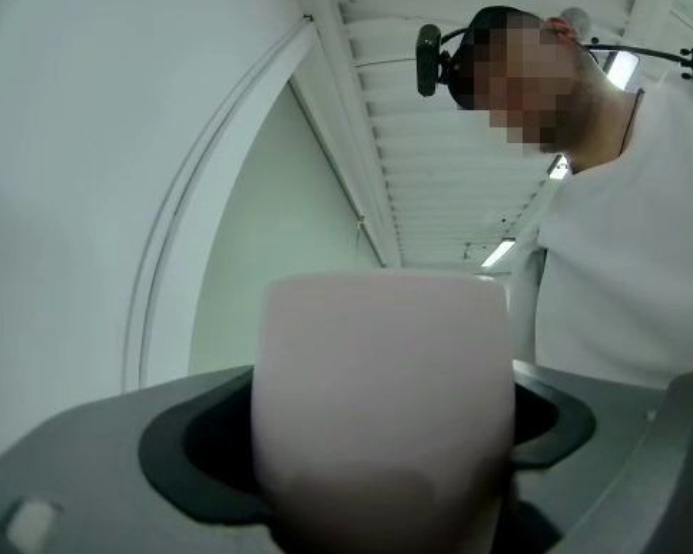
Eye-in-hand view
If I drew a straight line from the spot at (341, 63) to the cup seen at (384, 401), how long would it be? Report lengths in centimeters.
158.1
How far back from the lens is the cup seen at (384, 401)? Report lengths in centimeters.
6.4
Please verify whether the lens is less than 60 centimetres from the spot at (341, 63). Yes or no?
No
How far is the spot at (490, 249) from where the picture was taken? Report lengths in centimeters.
362.9
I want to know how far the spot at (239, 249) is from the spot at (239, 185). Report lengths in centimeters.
25.4
